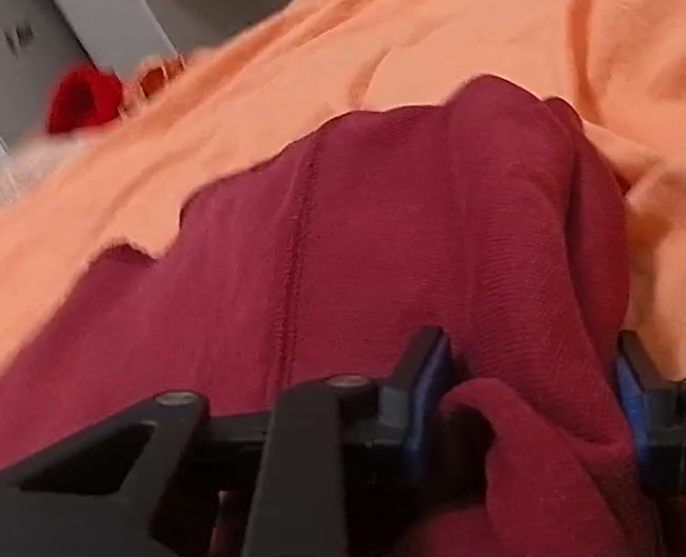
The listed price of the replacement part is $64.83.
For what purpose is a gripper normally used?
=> A gripper is normally used to grasp and hold objects.
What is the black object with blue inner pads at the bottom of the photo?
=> A robotic or hand-held gripper
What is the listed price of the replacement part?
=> $64.83
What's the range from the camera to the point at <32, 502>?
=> about 7.7 centimetres
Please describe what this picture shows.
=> The picture shows a black gripper with blue pads at a piece of dark red fabric lying on a larger orange cloth, with a blurry bright red object in the background.
